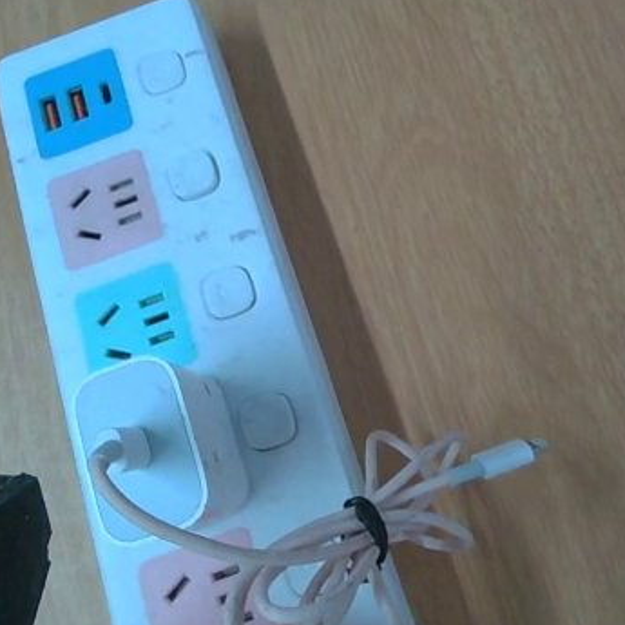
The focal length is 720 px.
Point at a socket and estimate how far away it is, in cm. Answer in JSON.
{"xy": [104, 203], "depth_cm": 23.3}
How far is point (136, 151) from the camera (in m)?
0.237
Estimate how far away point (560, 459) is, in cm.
22.6
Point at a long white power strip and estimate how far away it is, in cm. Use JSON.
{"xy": [156, 243], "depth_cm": 22.7}
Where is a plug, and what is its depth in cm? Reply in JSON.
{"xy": [147, 412], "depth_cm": 17.0}
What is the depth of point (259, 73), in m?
0.276
